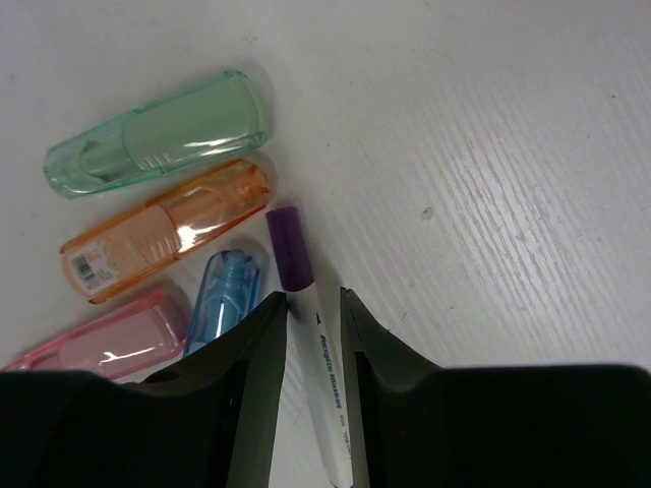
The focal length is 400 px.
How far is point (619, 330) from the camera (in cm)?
15.4
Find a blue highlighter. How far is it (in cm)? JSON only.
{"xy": [231, 275], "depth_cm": 14.9}
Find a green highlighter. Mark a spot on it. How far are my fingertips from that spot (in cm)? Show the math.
Where the fingertips would meet: at (313, 299), depth ≈ 14.9 cm
Green highlighter: at (214, 121), depth ≈ 13.4 cm
Forward = object depth − fingertip depth = 13.4 − 14.9 = -1.5 cm
Right of the fingertips ≈ -3.3 cm
Down from the fingertips ≈ -6.1 cm
Distance = √(forward² + right² + down²) = √((-1.5)² + (-3.3)² + (-6.1)²) = 7.1 cm
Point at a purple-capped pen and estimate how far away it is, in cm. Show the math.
Position in the image: (317, 351)
Opposite edges: (298, 351), (333, 343)
Apparent size = √((333 − 298)² + (351 − 343)²) = 36 px
True size ≈ 1.4 cm
Distance = focal length × true size / apparent size = 400 × 1.4 / 36 = 15.6 cm
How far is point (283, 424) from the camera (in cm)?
17.1
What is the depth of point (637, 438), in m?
0.030
